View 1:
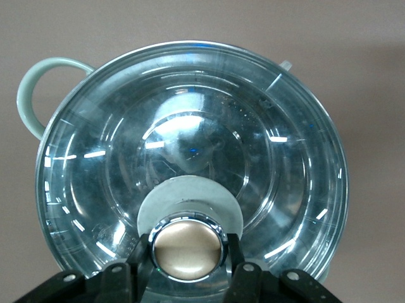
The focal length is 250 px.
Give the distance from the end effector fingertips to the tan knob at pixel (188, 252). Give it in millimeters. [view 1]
26 mm
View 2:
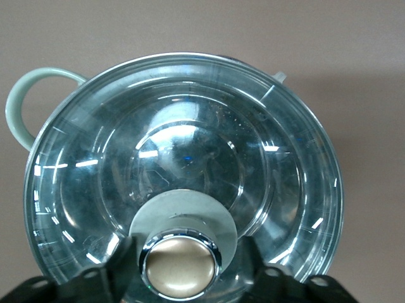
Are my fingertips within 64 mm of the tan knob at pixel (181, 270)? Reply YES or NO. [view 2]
YES
